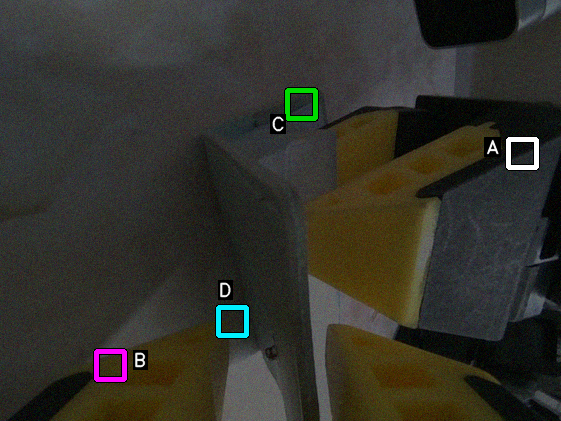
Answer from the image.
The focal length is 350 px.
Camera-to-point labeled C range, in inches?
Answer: About 6.4in
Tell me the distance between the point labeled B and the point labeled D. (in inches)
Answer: About 3.0in
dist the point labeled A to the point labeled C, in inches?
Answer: About 4.0in
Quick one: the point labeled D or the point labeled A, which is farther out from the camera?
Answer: The point labeled D
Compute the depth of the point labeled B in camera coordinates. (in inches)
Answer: About 2.6in
